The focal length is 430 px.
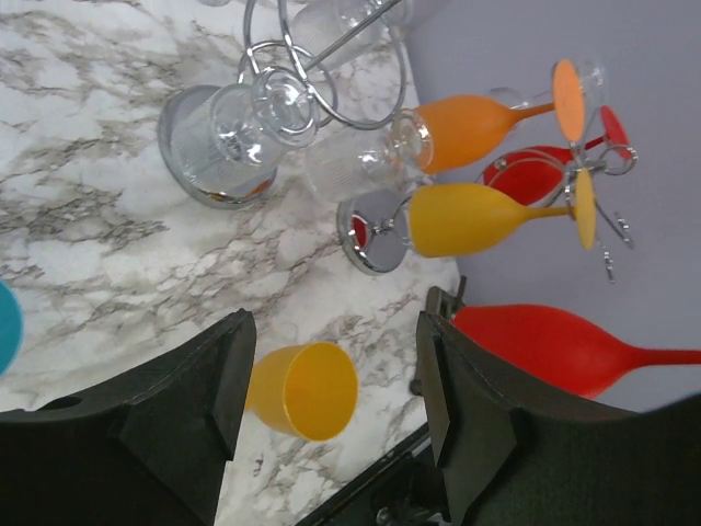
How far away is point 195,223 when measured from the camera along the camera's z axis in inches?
19.04

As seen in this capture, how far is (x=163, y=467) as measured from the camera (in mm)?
80

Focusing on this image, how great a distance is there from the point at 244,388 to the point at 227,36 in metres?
0.549

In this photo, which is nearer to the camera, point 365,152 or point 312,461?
point 365,152

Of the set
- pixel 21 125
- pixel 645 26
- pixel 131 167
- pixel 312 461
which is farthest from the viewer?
pixel 645 26

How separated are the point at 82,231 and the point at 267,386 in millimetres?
231

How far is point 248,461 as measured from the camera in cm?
48.7

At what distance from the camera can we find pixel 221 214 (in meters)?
0.509

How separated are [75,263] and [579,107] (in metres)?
0.509

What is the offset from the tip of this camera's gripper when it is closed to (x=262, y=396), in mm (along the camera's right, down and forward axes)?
(-72, 91, 218)

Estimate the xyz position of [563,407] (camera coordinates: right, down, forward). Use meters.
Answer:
(0.034, 0.022, 0.069)

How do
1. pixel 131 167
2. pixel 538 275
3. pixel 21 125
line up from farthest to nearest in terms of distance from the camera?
pixel 538 275
pixel 131 167
pixel 21 125

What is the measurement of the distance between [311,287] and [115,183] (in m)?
0.267

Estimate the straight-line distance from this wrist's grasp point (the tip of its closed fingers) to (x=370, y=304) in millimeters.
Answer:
521

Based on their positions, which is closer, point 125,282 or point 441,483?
point 125,282

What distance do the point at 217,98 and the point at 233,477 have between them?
15.45 inches

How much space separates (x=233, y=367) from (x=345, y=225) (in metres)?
0.524

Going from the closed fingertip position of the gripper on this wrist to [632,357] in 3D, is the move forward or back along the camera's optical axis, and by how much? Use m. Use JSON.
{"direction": "forward", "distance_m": 0.107}

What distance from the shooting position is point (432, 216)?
0.455 metres

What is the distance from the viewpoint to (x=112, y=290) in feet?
1.355

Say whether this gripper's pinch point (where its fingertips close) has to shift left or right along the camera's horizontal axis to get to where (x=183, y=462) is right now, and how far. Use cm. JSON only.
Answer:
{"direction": "left", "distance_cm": 2.9}

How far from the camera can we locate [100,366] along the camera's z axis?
1.300ft

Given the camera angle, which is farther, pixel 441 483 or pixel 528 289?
pixel 528 289

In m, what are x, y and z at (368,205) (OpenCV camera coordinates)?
(0.022, -0.097, 0.668)

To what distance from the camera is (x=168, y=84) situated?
0.484 m

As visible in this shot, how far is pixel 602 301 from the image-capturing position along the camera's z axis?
0.717 meters

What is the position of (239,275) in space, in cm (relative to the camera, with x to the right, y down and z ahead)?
(-13.7, 0.9, 51.4)
